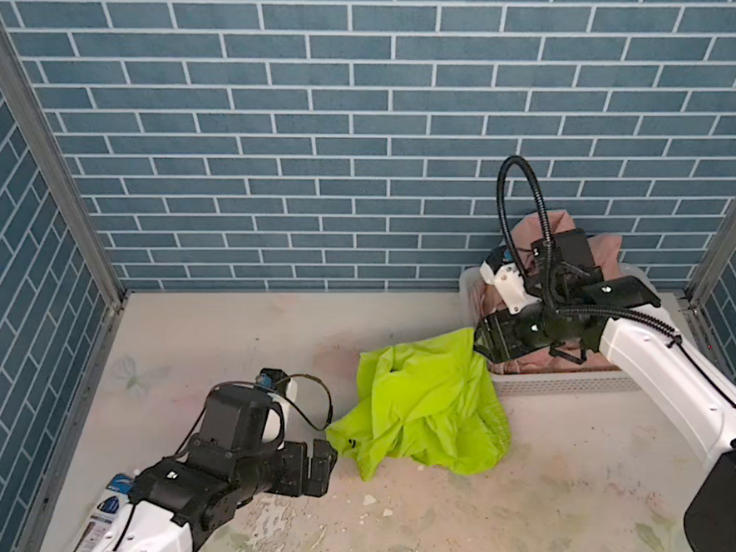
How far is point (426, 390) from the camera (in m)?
0.832
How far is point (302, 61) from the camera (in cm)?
92.8
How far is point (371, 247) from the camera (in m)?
1.208
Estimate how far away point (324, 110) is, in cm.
98.4
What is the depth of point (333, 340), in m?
1.180
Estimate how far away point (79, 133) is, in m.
1.016
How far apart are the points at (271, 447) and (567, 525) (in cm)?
49.7
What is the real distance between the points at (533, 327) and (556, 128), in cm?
42.4
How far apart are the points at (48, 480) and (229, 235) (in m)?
0.538
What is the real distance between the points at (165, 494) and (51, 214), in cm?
74.5
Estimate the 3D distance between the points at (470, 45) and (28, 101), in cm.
68.2
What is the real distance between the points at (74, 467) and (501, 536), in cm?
69.4
